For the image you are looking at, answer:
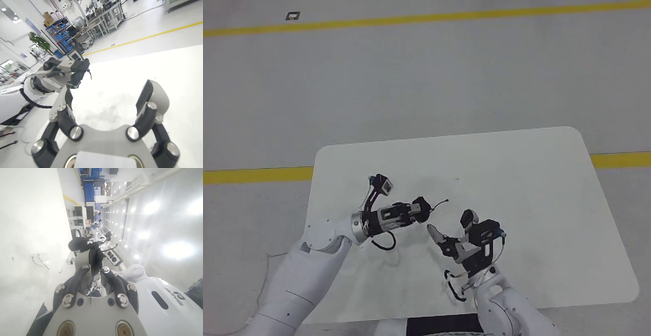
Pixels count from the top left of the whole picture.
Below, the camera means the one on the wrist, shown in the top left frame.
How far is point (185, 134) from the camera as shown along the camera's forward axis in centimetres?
17.5

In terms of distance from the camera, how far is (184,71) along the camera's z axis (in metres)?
0.254

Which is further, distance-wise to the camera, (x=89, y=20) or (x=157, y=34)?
(x=89, y=20)

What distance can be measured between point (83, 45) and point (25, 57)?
13.138 ft

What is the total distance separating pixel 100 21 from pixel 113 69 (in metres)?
3.789

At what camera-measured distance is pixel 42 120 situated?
1.784 metres

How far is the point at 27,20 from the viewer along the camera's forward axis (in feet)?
12.774

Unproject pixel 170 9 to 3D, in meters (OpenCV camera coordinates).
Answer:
(2.062, -2.200, 1.975)

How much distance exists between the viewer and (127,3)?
4.318 meters

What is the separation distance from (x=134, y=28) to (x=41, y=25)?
4.792 m

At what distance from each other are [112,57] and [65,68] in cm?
202.9

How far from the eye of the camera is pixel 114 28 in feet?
11.193

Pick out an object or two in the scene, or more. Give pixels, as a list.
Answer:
- zip tie [90,75]

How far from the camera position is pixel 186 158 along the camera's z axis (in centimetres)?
15.5

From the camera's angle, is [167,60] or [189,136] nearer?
[189,136]

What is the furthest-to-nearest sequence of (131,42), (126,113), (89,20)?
(89,20) → (131,42) → (126,113)

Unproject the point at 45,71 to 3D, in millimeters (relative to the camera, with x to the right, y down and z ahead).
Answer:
(-118, -28, 165)

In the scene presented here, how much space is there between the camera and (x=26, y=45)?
16.181ft
